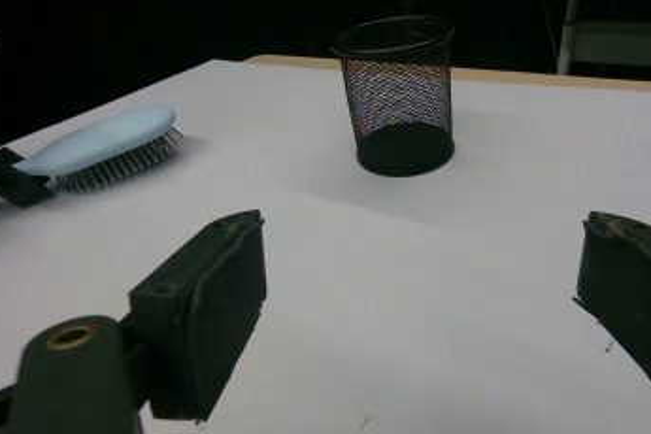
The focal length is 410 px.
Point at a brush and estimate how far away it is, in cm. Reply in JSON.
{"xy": [116, 148], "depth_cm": 34.2}
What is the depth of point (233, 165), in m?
0.37
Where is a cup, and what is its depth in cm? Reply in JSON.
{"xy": [391, 51], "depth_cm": 25.9}
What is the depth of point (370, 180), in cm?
32.3
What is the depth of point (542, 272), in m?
0.23
